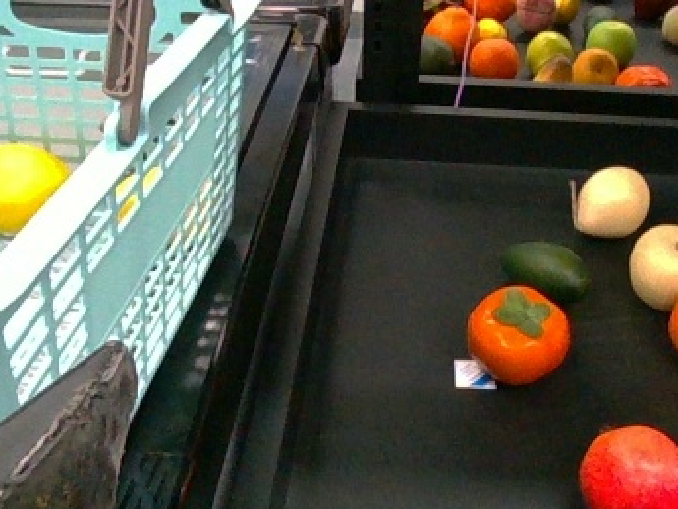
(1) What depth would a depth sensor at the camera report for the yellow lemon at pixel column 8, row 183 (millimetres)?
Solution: 538 millimetres
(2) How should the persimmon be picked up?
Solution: Gently, around its sides
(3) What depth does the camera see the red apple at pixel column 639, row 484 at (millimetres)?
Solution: 526 millimetres
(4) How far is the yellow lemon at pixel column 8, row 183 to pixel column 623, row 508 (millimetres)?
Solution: 470 millimetres
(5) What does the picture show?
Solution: A light teal plastic basket holding a yellow fruit stands beside a black tray with assorted fruit, with more fruit on a shelf behind.
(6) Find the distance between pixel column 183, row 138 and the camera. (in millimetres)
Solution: 415 millimetres
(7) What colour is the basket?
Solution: Light teal
